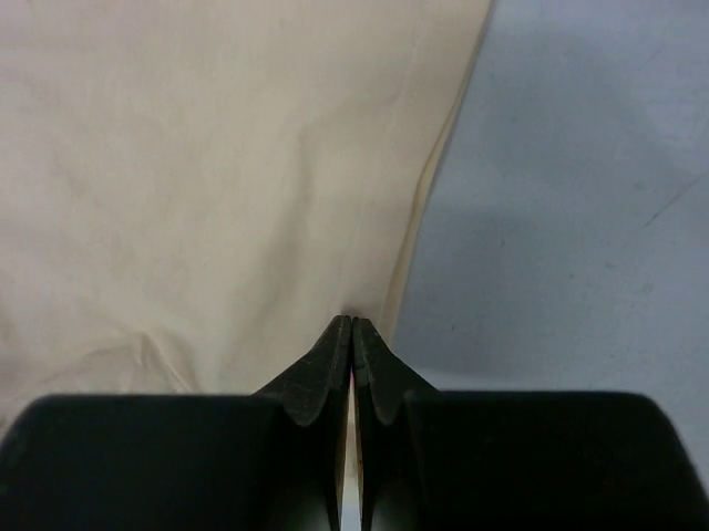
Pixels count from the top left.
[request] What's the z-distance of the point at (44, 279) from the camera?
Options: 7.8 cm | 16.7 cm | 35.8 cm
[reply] 16.7 cm
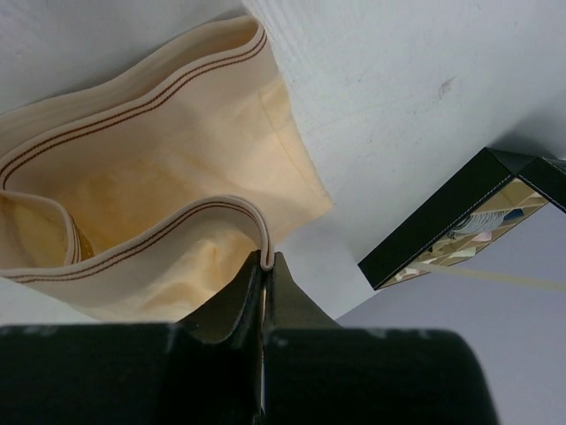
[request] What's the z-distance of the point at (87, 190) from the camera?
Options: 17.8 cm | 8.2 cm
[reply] 17.8 cm
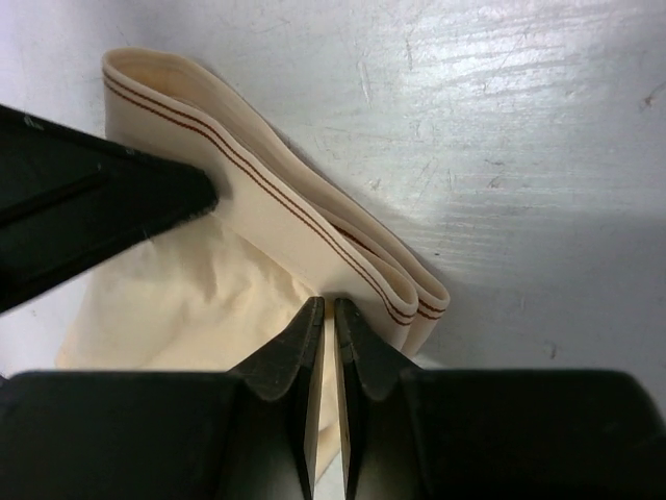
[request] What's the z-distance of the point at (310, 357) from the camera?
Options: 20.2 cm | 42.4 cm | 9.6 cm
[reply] 9.6 cm
